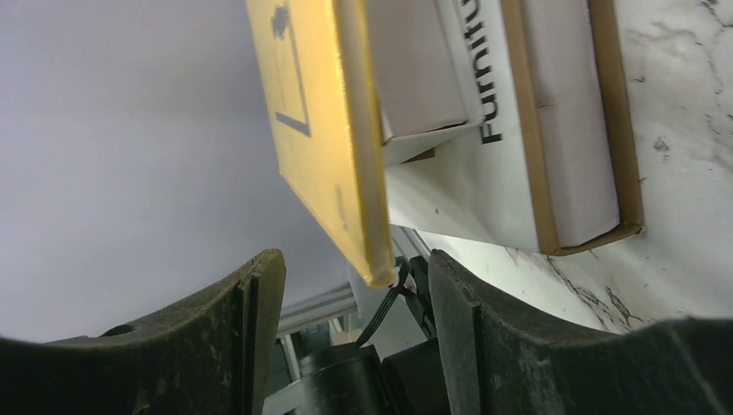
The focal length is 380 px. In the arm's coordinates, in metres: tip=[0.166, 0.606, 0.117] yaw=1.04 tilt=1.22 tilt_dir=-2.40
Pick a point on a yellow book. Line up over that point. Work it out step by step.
Yellow book: at (311, 39)
Spot straight below the gripper: (364, 255)
Error right in the image: about -0.042 m
Error up in the image: about 0.074 m
Image right, in the arm's axes = (cos(yaw), sin(yaw)) = (cos(1.04), sin(1.04)) = (0.506, 0.862)
Image up, in the arm's axes = (-sin(yaw), cos(yaw)) = (-0.862, 0.506)
Move = error right * image right + error up * image up = -0.042 * (0.506, 0.862) + 0.074 * (-0.862, 0.506) = (-0.085, 0.001) m
Goal = tip + move = (0.166, 0.606) + (-0.085, 0.001) = (0.081, 0.607) m
Distance to move = sqrt((-0.085)^2 + 0.001^2) = 0.085 m
Lined up before moving (within 0.02 m)? 0.085 >= 0.02, so no
